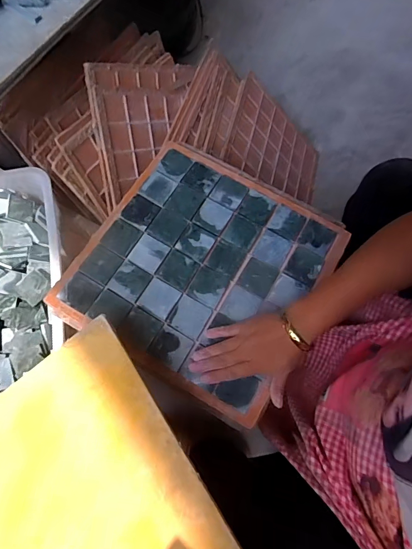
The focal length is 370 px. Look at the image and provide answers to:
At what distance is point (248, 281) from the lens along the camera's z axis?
0.55 m

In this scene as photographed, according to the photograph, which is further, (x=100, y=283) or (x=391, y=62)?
(x=391, y=62)

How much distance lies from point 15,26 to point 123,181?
28.2 cm

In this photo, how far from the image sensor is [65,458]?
0.43 metres

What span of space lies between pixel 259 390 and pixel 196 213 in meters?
0.28

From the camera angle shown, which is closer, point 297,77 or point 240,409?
point 240,409

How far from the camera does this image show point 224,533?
35.9 cm

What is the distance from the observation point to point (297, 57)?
1.22 m

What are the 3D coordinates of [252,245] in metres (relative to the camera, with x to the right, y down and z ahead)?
(0.071, -0.044, 0.566)

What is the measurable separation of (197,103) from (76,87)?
0.26 meters

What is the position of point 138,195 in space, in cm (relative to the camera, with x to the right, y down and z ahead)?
(-10.8, -12.7, 59.0)

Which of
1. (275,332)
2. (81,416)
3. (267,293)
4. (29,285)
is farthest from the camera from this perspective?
(29,285)

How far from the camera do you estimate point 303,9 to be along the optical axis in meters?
1.31

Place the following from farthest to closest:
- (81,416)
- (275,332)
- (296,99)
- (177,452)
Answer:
1. (296,99)
2. (275,332)
3. (81,416)
4. (177,452)

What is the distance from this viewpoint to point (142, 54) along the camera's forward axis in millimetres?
762

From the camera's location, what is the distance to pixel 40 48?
0.55 meters

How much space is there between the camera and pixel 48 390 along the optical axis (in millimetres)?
459

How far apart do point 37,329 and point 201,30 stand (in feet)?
3.56

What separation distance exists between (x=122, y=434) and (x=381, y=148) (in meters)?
1.07

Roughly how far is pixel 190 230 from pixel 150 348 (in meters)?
0.19

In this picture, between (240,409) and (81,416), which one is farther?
(240,409)

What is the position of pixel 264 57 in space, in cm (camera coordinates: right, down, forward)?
(18.9, -70.5, 120.0)

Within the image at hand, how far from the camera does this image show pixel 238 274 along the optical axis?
55.2cm
